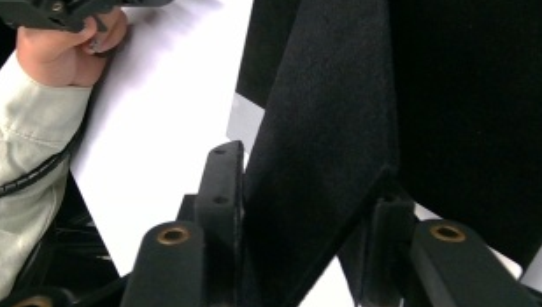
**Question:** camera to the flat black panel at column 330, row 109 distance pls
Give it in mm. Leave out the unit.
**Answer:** 87

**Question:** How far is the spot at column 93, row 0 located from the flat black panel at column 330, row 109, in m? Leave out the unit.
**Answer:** 0.204

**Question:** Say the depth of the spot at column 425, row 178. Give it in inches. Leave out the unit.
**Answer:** 5.5

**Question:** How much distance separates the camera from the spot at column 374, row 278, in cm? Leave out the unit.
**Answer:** 7.7

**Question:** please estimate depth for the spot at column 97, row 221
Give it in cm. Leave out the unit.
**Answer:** 33.6

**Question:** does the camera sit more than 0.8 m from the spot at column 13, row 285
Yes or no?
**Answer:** No

